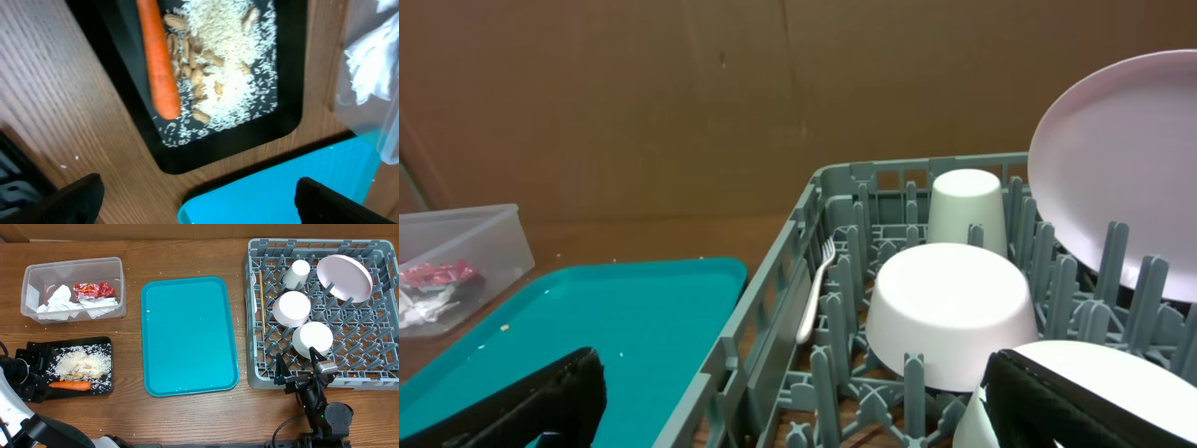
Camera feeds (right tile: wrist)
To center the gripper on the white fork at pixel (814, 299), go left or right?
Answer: right
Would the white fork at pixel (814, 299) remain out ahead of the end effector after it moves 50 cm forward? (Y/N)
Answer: N
